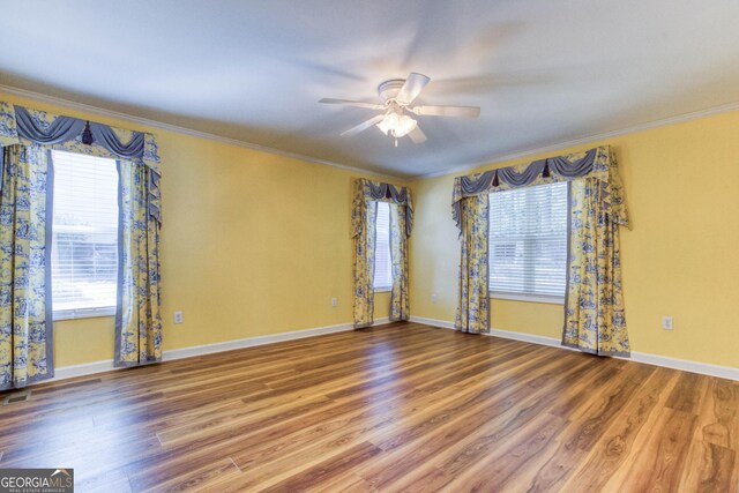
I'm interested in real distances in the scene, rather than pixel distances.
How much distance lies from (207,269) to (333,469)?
276 cm

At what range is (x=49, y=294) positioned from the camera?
2.86m

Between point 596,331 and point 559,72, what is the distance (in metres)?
2.72

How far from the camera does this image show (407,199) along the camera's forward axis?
221 inches

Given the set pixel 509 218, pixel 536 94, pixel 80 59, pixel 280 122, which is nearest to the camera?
pixel 80 59

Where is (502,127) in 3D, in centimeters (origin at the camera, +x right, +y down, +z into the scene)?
(139, -124, 351)

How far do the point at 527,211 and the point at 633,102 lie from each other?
5.55ft

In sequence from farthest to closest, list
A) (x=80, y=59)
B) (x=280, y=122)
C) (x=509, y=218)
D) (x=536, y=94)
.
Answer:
(x=509, y=218) → (x=280, y=122) → (x=536, y=94) → (x=80, y=59)

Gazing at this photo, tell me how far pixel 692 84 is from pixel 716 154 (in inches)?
36.3

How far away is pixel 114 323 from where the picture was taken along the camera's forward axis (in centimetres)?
320

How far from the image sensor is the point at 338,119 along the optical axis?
3.29 meters

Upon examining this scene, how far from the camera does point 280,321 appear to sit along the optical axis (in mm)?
4324

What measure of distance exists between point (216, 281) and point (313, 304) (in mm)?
1332

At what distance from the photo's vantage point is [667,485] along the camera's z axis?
5.32 ft

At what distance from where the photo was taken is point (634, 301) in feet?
11.6

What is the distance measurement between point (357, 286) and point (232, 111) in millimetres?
2862

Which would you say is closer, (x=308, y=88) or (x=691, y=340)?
(x=308, y=88)

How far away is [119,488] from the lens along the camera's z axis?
157cm

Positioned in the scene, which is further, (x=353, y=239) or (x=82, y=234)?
(x=353, y=239)

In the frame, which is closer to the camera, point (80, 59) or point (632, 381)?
point (80, 59)

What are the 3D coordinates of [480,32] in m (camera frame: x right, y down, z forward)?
(0.67, -1.28, 2.02)

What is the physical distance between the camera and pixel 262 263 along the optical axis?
420cm

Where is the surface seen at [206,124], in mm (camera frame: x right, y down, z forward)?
(-1684, -1262, 3463)
